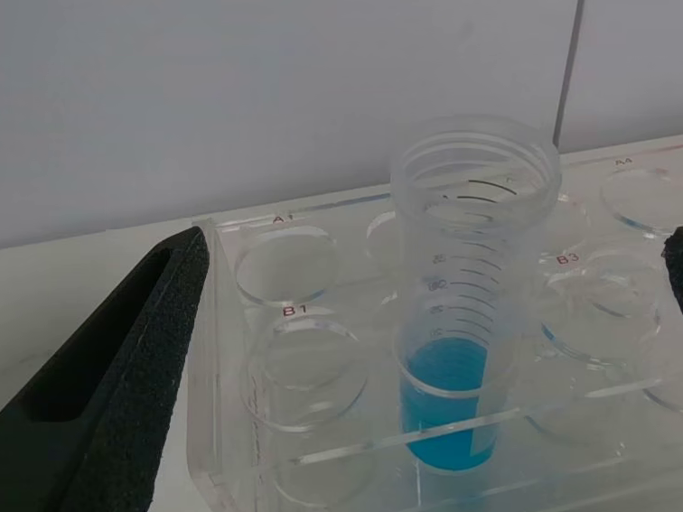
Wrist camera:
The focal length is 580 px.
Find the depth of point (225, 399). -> 18.2 centimeters
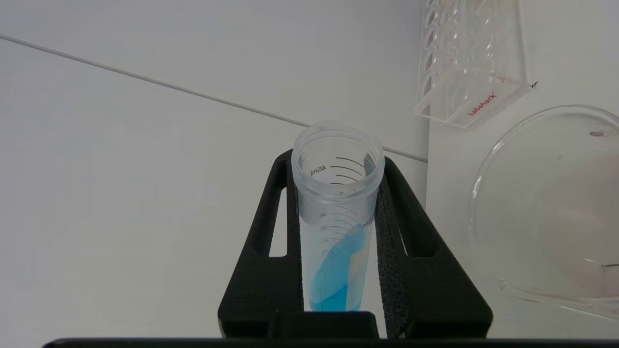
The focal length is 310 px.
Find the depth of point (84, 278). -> 32.2 centimeters
